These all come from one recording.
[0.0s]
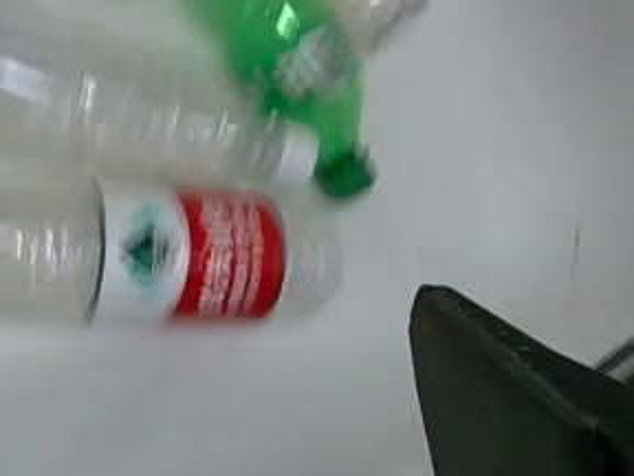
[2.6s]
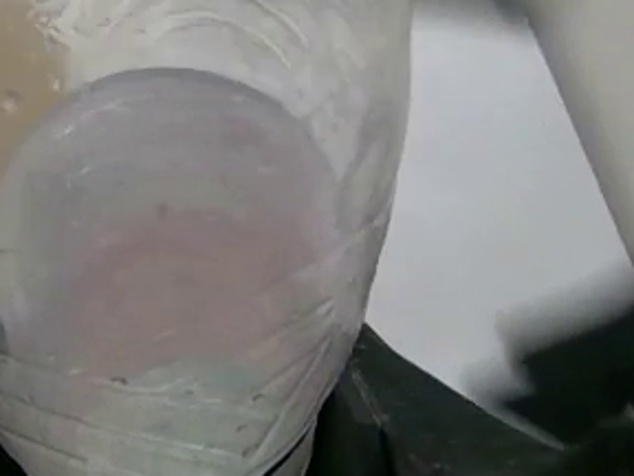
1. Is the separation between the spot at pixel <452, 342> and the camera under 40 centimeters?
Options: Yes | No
No
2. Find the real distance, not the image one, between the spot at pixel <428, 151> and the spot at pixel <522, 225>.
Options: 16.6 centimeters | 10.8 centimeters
10.8 centimeters
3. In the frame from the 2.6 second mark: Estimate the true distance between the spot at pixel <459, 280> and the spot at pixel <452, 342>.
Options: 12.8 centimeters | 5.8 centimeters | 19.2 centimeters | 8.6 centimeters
5.8 centimeters
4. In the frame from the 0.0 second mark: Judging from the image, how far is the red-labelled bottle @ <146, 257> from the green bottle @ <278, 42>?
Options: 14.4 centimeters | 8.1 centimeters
14.4 centimeters
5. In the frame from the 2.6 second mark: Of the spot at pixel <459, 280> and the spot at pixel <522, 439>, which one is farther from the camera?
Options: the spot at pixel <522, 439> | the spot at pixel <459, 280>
the spot at pixel <459, 280>
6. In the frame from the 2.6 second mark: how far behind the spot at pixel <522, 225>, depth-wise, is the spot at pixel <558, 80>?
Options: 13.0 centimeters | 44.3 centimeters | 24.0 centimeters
13.0 centimeters
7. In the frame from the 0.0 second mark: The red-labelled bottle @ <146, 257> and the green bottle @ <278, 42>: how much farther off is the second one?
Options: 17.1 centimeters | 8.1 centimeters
8.1 centimeters
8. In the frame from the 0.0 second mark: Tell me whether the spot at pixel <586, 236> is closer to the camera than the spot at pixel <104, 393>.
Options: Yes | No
No
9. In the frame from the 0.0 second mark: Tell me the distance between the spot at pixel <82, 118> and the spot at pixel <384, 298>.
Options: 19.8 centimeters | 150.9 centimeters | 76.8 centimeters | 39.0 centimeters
19.8 centimeters
